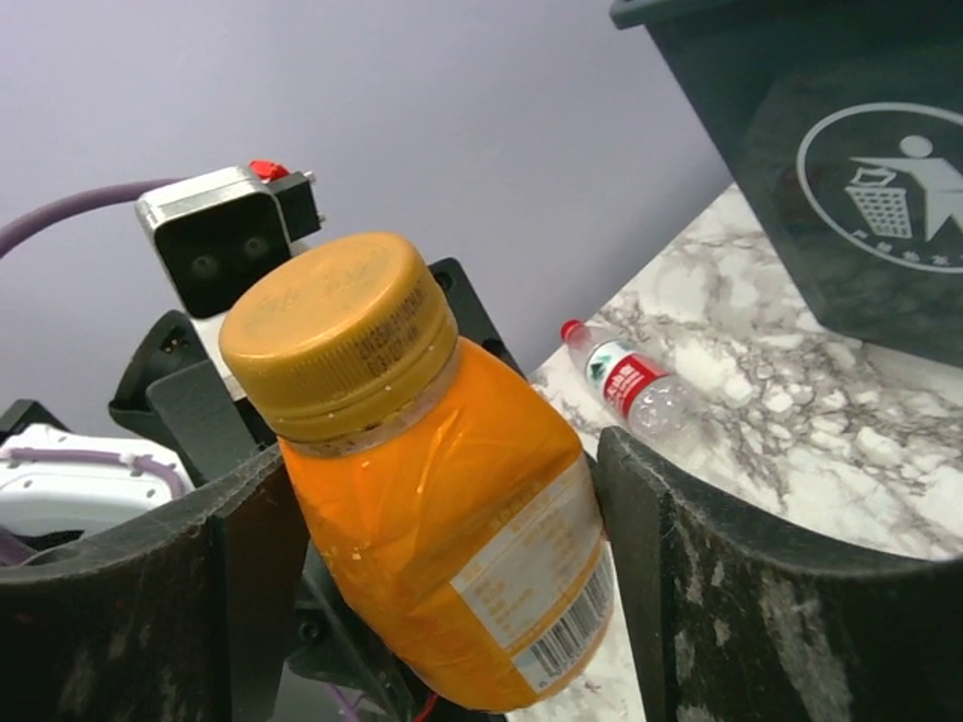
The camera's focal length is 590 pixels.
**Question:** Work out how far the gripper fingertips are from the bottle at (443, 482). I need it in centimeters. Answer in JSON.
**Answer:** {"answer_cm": 5.0}

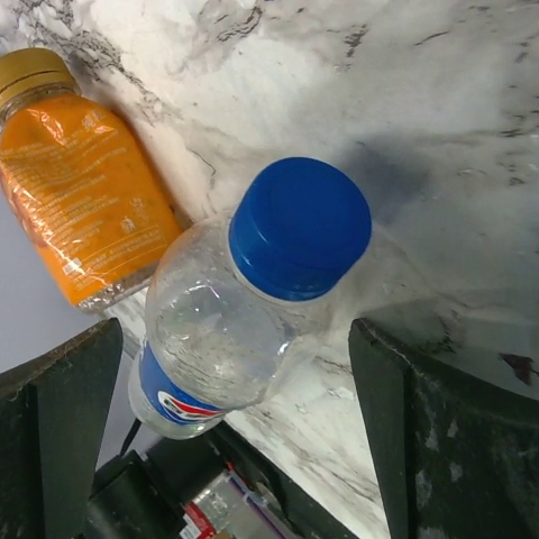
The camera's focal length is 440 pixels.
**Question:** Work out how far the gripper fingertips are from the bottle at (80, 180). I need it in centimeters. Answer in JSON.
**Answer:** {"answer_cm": 9.7}

